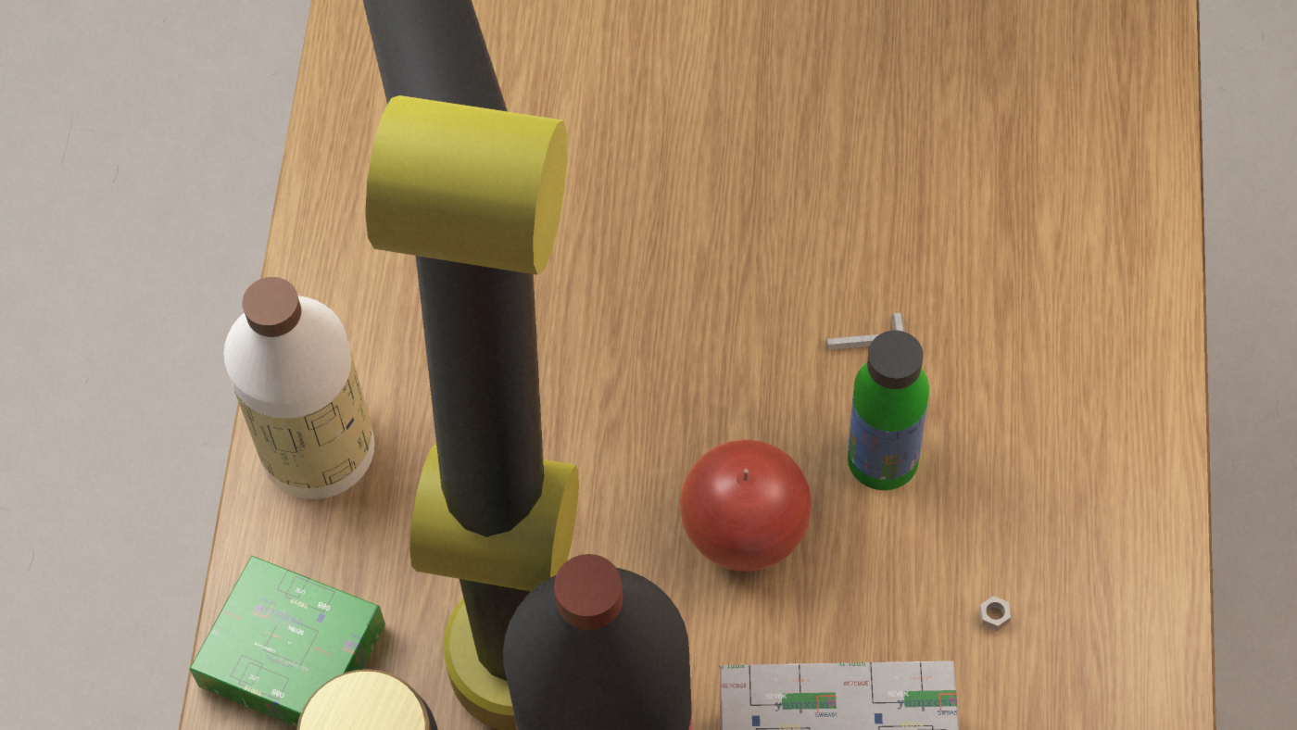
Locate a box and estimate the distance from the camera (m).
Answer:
[283, 640], 1.411 m

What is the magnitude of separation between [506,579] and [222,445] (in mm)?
1039

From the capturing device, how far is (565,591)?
1114 millimetres

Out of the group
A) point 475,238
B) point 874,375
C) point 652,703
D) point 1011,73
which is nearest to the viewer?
point 475,238

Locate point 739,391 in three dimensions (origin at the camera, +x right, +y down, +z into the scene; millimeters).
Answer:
(55, 16, 1510)

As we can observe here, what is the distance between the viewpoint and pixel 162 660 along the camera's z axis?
2136 millimetres

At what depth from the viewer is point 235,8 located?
2.459 metres

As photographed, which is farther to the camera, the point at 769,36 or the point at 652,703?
the point at 769,36

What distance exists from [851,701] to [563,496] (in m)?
0.215

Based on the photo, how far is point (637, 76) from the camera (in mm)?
1622

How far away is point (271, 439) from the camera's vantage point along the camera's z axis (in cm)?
142.1

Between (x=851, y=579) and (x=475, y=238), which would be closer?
(x=475, y=238)

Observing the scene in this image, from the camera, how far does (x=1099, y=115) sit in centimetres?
159.7

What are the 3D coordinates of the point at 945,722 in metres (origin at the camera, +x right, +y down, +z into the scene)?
(0.157, 0.189, 1.327)

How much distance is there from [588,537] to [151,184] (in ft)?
3.388

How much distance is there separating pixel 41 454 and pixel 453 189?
51.17 inches

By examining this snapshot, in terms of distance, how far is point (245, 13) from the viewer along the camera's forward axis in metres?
2.456

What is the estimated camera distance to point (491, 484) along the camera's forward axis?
1191 mm
